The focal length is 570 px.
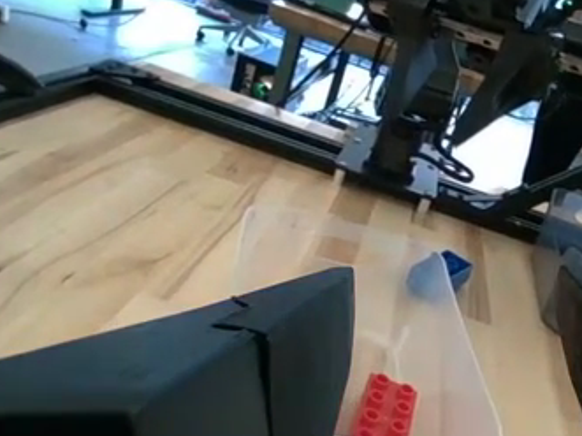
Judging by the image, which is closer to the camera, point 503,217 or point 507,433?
point 507,433

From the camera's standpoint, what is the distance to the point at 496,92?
33.1 cm

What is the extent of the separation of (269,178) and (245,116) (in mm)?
150

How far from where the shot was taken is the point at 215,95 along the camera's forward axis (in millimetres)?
802

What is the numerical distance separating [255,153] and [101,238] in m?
0.27

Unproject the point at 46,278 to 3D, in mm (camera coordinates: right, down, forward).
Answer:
(-156, 39, 411)

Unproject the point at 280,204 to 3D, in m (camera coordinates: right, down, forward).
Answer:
(-0.008, -0.014, 0.592)

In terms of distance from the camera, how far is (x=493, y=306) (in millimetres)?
512

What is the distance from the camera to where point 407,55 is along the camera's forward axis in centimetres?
36.5

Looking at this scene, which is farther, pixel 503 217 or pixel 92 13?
pixel 92 13

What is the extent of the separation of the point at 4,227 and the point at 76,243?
4.8cm

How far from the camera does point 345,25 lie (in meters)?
1.94

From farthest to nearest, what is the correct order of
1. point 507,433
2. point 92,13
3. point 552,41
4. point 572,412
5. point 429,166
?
point 92,13 → point 429,166 → point 572,412 → point 507,433 → point 552,41

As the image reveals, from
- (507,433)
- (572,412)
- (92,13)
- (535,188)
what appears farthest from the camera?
(92,13)

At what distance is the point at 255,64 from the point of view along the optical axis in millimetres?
2661

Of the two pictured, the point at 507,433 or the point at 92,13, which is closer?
the point at 507,433

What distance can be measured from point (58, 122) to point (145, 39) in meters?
3.54

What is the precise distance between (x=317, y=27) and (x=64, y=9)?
8.693 feet

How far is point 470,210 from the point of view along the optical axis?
673mm

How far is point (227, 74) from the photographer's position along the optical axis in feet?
12.05

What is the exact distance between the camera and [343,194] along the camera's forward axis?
65.6cm

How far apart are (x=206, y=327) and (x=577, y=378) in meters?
0.06

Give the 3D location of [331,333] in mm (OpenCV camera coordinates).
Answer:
(6, 18, 88)
